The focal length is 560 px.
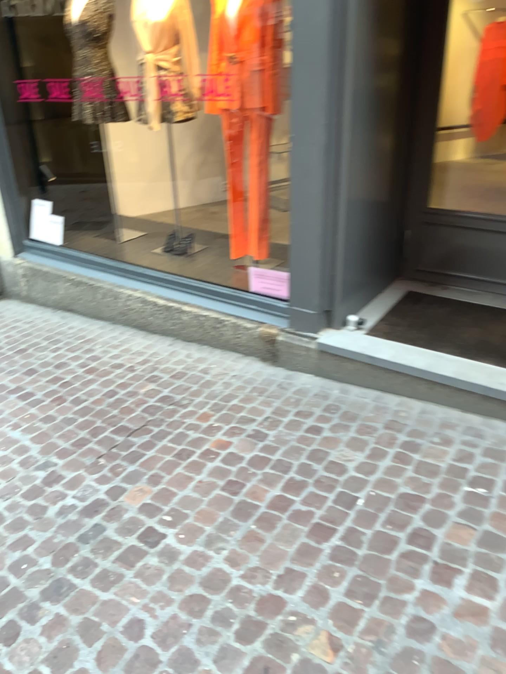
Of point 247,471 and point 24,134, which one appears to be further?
point 24,134

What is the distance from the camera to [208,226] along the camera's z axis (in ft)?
16.2

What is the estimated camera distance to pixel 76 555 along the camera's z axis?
2.04 m

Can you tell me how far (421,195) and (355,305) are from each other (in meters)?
0.86

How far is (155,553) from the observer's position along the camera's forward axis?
2021 millimetres

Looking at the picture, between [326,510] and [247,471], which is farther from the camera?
[247,471]

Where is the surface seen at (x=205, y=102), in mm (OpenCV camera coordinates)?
(-255, -1249, 3064)

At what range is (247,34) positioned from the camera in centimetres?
309

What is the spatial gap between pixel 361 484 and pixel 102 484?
3.59ft

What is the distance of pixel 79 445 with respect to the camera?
2678 mm

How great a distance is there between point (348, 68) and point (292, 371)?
1.54 m

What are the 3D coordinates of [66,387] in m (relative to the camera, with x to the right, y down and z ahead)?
(-1.07, 0.33, 3.20)

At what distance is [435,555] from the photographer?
74.4 inches

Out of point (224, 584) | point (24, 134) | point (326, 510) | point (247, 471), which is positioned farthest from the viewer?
point (24, 134)

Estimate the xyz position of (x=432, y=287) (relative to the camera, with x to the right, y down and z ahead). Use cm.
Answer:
(114, -27, 352)

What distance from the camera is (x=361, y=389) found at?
9.36ft

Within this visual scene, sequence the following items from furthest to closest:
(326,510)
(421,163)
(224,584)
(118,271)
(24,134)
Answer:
1. (24,134)
2. (118,271)
3. (421,163)
4. (326,510)
5. (224,584)

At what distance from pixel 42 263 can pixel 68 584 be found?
2811 mm

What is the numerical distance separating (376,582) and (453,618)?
248 mm

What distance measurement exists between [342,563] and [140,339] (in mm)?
2224

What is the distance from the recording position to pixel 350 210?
2.93 meters

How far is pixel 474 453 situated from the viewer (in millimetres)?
2334

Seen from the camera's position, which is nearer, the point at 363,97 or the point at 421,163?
the point at 363,97
